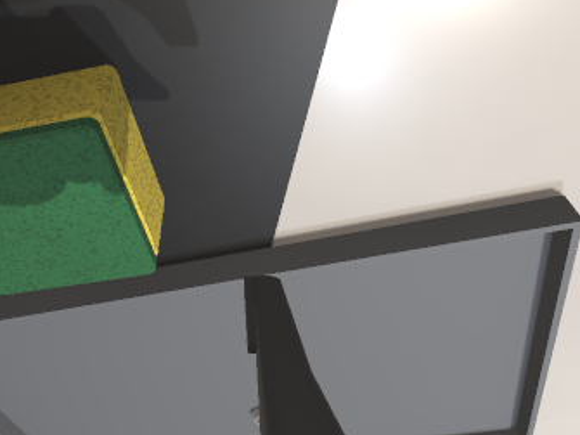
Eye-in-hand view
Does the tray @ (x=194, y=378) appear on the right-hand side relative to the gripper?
Yes
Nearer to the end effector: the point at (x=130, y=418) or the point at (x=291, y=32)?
The point at (x=291, y=32)
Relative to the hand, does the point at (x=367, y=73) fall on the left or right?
Right
